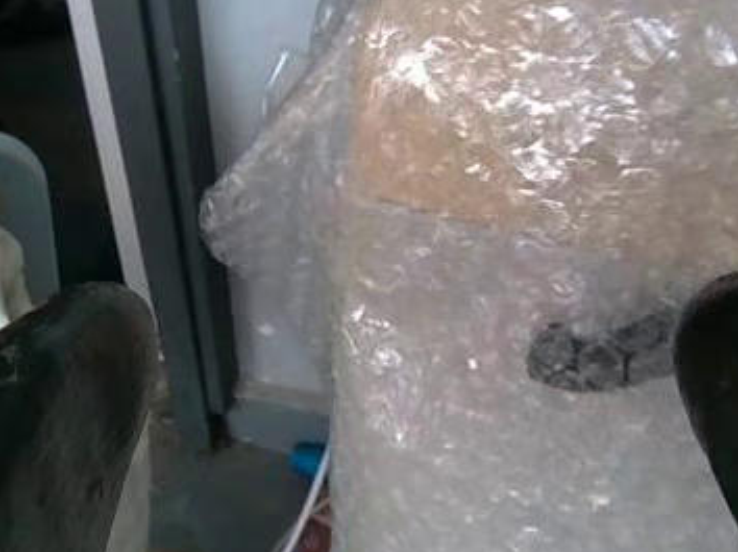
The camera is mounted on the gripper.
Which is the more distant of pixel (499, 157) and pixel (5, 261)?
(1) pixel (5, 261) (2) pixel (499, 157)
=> 1
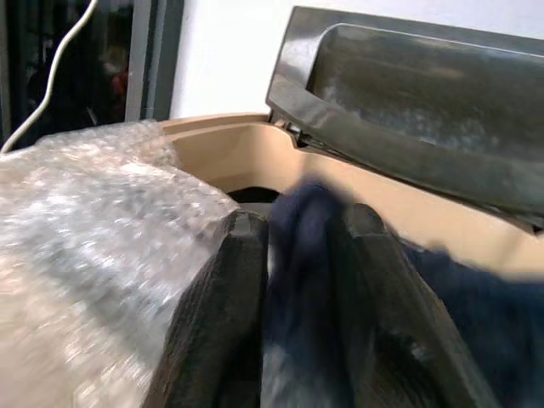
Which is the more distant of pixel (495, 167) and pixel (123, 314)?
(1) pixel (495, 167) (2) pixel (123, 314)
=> 1
